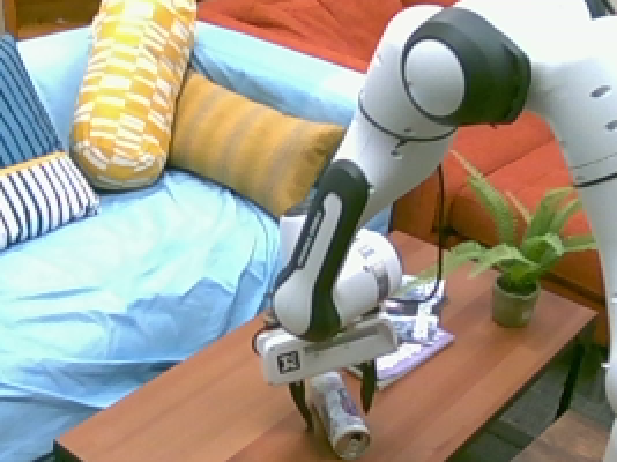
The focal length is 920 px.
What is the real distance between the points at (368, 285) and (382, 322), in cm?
17.0
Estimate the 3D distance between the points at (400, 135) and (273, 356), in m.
0.422
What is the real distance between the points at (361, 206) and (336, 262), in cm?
7.8
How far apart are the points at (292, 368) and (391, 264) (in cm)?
23.2
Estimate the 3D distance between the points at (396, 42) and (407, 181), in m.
0.145
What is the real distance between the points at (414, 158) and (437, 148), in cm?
2.6
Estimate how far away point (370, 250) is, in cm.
113.4
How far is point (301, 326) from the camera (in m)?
1.103
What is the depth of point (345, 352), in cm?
129.5
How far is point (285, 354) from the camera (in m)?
1.279
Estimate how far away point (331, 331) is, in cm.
109.5
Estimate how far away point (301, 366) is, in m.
1.291
